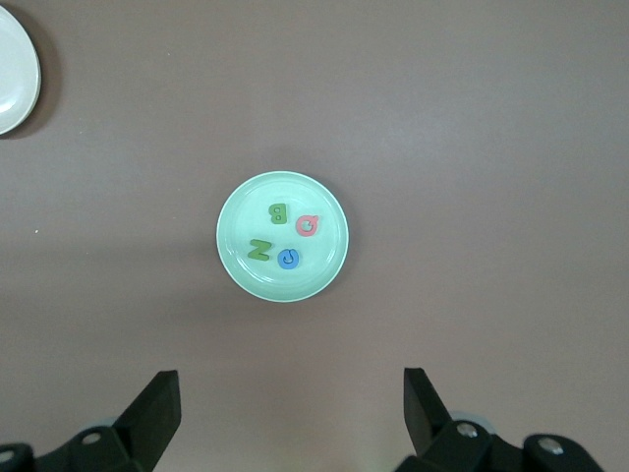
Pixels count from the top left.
The green plate at pixel <282, 233> has a width of 7.8 in.
From the small green letter at pixel <278, 208> to the green plate at pixel <282, 233> it is 1.5 in.
The camera sees the green plate at pixel <282, 233> at a depth of 23.2 in.
